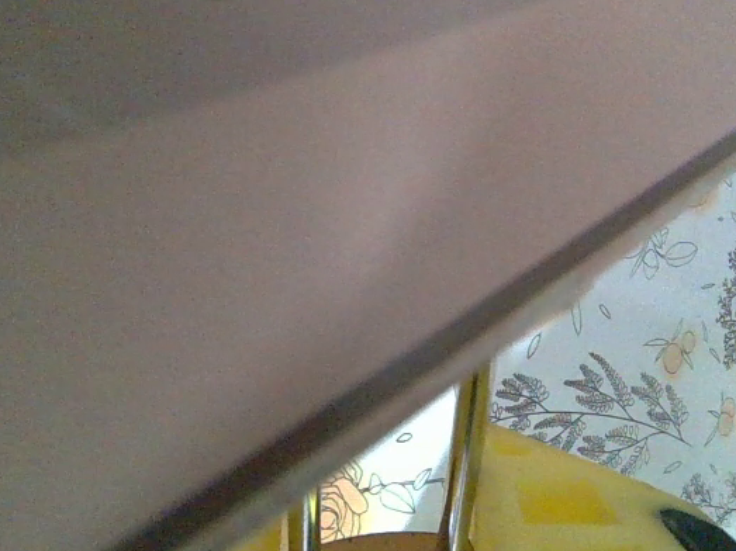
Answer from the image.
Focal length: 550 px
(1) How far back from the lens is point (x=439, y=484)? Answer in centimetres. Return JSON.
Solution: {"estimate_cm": 13.7}
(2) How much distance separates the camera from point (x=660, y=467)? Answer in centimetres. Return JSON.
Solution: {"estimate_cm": 19.0}
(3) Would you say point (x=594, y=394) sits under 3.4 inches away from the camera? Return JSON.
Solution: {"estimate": false}
